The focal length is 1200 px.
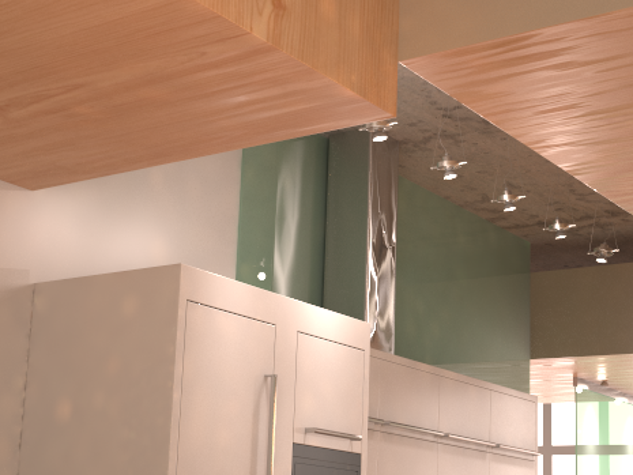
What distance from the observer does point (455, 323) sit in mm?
7034

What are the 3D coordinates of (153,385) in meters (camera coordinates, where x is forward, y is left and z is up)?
(3.95, 0.54, -0.49)

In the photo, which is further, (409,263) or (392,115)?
(409,263)

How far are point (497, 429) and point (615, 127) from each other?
2762 mm

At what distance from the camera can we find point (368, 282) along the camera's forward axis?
575cm

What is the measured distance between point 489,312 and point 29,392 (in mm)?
3760

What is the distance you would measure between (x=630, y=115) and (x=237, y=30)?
5.13 feet

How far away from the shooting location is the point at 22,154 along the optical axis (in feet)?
13.2

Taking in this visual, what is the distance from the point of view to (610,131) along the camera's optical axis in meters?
4.14

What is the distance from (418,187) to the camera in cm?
685

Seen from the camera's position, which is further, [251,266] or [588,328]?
[588,328]

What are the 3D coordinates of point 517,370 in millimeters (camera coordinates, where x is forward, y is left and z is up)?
(7650, -1269, -846)

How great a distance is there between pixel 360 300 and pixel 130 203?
53.7 inches

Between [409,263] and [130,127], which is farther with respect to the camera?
[409,263]

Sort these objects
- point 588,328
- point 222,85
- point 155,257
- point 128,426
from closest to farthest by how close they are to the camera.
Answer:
1. point 222,85
2. point 128,426
3. point 155,257
4. point 588,328

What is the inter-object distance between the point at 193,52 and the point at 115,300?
128 cm

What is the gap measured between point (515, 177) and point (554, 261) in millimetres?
1999

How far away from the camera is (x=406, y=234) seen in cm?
668

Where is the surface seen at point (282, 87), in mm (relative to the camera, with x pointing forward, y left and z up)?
(3373, 96, 417)

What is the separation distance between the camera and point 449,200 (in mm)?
7138

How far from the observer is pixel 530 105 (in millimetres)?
3931

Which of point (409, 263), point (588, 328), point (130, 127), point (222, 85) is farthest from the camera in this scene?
point (588, 328)

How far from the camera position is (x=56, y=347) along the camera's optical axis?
426 centimetres
